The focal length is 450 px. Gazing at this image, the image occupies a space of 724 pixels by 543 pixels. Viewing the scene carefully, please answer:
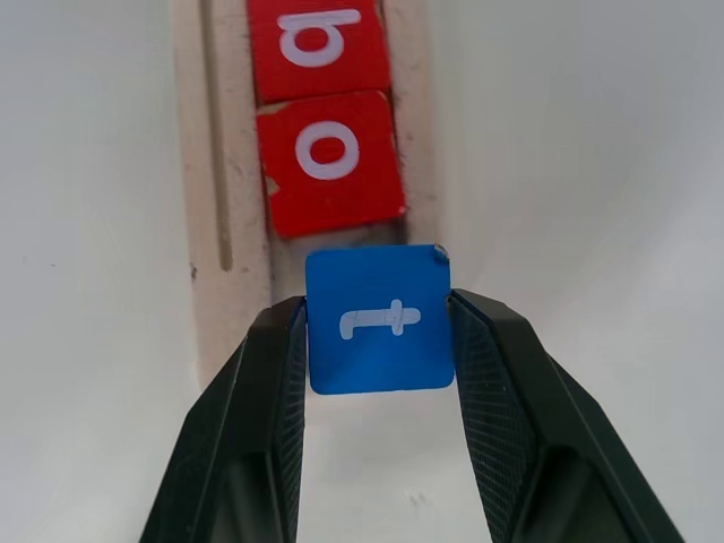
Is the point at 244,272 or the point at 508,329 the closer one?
the point at 508,329

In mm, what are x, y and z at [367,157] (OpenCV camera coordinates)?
(3, -28, 111)

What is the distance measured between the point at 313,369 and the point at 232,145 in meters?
0.061

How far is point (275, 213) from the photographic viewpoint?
4.36 inches

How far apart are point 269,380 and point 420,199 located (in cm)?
6.9

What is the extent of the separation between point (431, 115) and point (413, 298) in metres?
0.054

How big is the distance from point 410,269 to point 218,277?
1.99 inches

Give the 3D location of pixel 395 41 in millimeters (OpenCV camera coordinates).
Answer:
(11, -60, 115)

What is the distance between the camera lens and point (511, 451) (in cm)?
6.5

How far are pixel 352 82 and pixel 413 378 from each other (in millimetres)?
73

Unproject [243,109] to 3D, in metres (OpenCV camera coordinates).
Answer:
(-0.028, -0.041, 0.114)

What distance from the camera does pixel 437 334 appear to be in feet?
0.314

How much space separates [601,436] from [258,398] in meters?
0.048

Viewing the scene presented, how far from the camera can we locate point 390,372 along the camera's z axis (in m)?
0.095

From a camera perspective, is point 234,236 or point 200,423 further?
point 234,236

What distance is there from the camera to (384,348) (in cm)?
9.5

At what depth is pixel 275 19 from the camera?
111 mm

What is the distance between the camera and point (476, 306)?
0.085m

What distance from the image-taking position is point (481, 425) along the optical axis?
79 millimetres

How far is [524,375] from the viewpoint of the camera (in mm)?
65

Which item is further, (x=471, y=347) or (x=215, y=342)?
(x=215, y=342)
